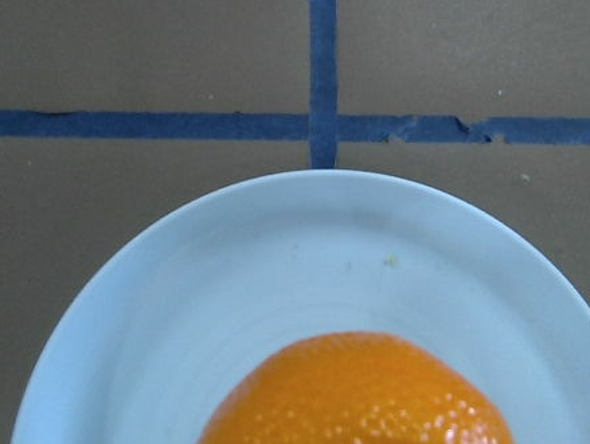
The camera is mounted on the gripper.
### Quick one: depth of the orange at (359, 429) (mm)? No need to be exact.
154 mm

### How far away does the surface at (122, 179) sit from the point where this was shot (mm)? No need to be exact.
213 mm

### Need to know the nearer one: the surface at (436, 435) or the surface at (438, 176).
The surface at (436, 435)

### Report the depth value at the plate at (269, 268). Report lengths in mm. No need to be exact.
205 mm

